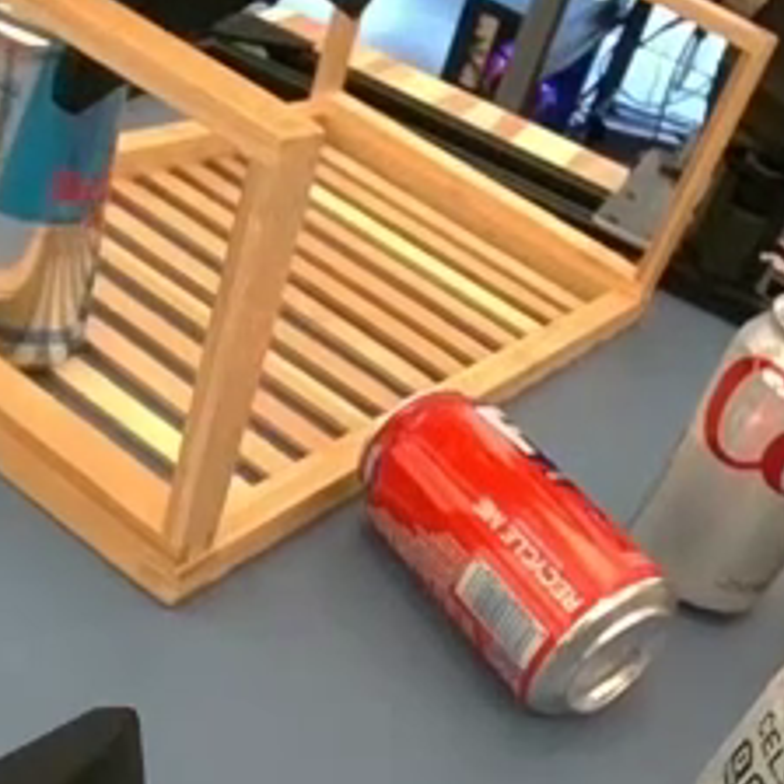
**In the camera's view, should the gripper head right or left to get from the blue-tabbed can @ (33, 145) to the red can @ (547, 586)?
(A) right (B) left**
(A)

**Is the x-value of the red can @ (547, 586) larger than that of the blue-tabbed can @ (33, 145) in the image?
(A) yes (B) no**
(A)

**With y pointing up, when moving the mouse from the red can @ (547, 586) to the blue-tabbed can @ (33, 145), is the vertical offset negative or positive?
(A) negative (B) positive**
(B)

